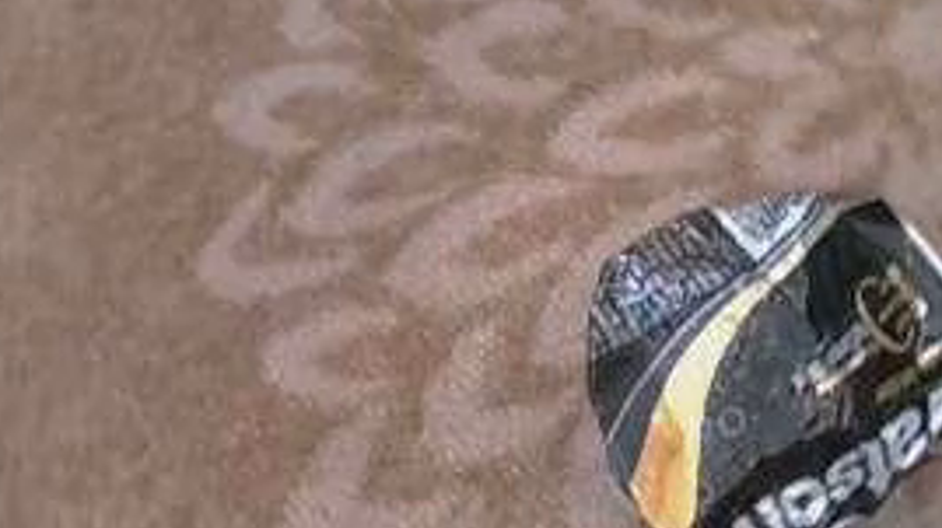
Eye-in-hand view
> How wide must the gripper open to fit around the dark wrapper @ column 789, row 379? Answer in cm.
9.4 centimetres
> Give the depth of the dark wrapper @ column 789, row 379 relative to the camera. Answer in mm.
321 millimetres
